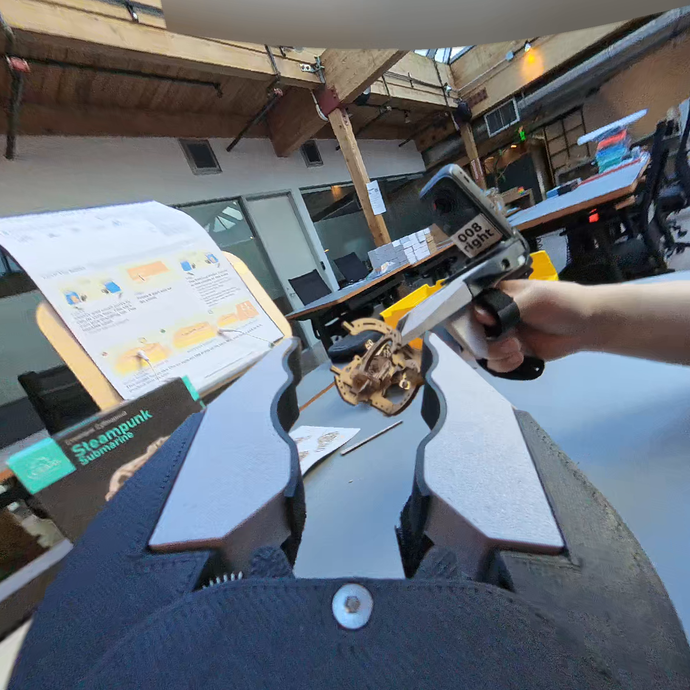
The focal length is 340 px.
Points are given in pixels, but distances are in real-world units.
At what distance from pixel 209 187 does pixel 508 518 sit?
542.9 cm

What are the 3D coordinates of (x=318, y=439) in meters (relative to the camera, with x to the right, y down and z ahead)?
(-0.037, 0.147, 0.511)

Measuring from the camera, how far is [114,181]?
3.983 m

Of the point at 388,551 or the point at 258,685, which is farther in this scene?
the point at 388,551

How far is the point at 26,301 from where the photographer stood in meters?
3.399

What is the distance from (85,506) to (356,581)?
47.8cm

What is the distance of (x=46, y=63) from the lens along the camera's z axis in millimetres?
3197

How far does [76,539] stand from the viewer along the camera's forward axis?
1.263ft

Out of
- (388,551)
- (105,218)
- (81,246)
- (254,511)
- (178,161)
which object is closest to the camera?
(254,511)

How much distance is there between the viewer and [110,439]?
42.0cm

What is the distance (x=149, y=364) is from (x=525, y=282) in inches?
20.67

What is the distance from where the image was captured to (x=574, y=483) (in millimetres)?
68

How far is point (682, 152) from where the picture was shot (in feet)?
7.865

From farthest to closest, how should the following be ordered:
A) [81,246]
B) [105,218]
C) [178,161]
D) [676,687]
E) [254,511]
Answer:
[178,161] > [105,218] > [81,246] > [254,511] > [676,687]

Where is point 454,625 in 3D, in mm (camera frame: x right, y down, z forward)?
(16, 40, 44)

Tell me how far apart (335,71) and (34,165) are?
3451 millimetres

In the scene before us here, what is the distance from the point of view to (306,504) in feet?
1.239

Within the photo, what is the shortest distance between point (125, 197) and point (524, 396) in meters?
4.755

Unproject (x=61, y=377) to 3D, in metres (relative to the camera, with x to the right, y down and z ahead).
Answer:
(-0.854, 0.111, 1.087)

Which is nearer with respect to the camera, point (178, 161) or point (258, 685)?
point (258, 685)

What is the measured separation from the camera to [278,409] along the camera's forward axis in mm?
96

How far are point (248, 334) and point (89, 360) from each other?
23.5 centimetres
